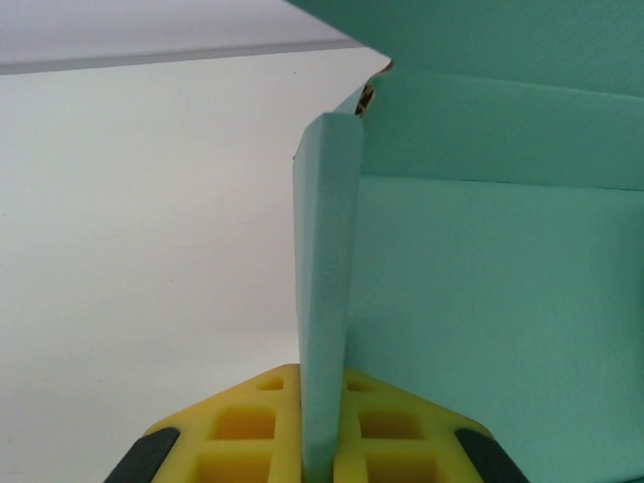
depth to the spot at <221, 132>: 36 cm
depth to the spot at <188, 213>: 32 cm
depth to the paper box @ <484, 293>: 14 cm
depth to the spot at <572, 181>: 15 cm
